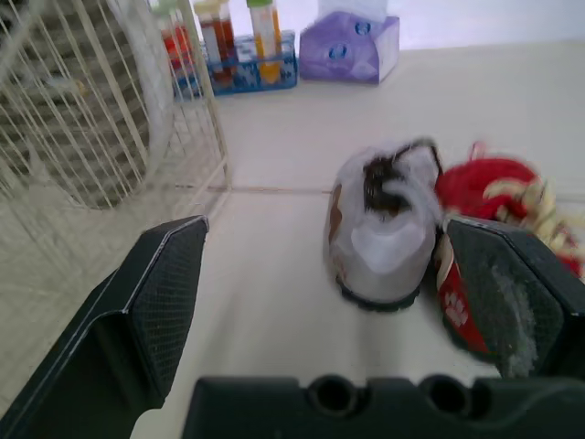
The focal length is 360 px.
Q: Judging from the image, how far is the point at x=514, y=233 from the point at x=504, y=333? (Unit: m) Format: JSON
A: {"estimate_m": 0.022}
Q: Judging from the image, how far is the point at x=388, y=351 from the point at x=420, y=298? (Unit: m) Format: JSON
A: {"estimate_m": 0.039}
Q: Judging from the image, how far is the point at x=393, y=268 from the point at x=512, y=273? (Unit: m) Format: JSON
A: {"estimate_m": 0.099}
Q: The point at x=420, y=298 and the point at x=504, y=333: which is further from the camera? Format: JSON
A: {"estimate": "point at x=420, y=298"}
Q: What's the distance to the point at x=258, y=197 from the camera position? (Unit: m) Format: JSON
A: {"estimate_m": 0.295}
